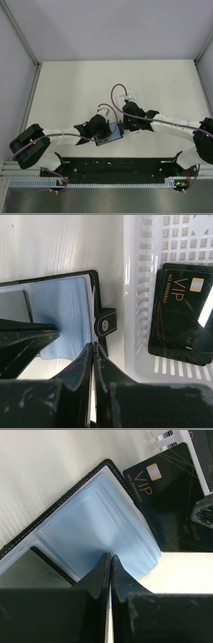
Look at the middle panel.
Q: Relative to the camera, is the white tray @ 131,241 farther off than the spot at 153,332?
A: no
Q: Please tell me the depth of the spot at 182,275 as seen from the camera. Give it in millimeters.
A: 150 mm, roughly.
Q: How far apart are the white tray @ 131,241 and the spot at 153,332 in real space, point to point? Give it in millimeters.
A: About 89 mm.
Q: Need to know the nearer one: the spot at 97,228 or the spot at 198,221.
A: Pretty sure it's the spot at 198,221.
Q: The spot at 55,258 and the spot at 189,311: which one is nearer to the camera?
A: Pretty sure it's the spot at 189,311.
